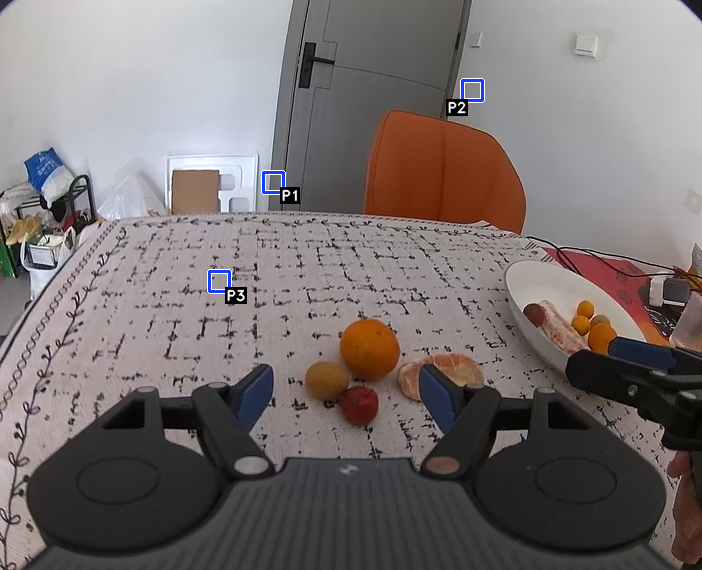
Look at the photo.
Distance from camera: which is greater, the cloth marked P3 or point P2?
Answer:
Point P2.
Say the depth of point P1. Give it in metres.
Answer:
1.546 m.
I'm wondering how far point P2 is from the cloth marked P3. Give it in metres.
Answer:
1.586 m.
